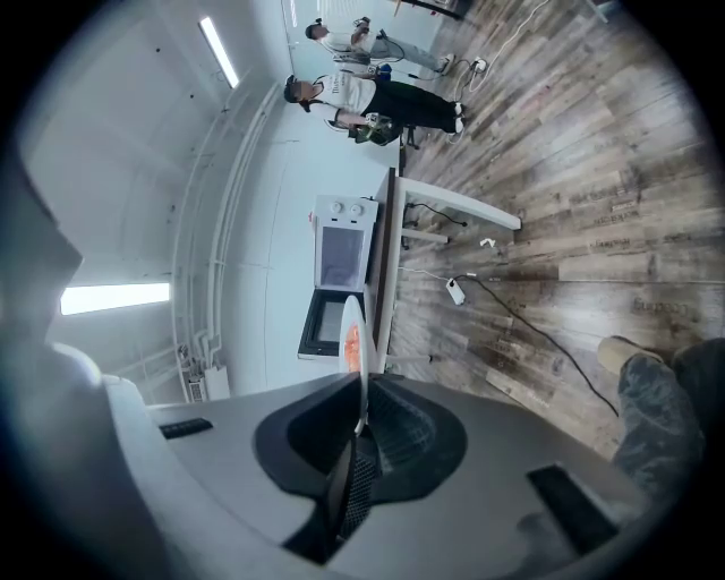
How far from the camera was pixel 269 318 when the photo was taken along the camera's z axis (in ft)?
8.07

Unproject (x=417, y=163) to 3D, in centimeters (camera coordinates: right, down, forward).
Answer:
(73.6, -171.4, 203.2)

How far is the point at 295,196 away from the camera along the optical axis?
2465 mm

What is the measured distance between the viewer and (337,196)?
573 millimetres

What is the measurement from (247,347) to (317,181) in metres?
2.96

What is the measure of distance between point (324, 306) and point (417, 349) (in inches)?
54.74

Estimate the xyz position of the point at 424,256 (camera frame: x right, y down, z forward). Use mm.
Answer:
(646, -324, 1783)

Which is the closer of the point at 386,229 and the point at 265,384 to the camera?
the point at 386,229

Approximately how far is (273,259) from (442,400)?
2.82 metres

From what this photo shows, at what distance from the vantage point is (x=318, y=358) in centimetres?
50.9

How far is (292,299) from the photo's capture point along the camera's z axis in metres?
2.51

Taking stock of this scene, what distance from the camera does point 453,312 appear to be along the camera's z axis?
3.995 ft

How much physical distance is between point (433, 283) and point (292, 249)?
206.2 cm

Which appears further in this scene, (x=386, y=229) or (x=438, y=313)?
(x=438, y=313)

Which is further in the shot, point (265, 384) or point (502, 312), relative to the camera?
point (265, 384)

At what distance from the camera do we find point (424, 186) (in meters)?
0.57

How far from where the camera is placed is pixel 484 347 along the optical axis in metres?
0.87

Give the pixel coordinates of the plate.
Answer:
(360,341)
